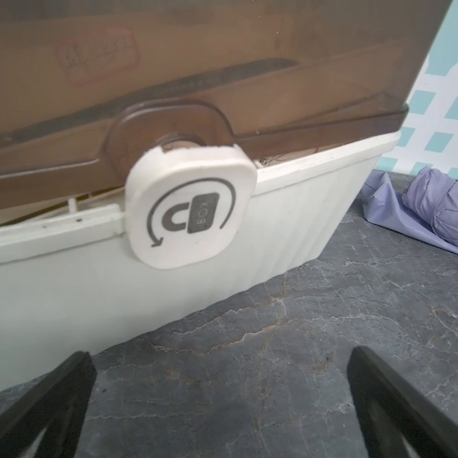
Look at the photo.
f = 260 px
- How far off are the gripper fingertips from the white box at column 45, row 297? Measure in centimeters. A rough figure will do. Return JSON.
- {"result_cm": 8}
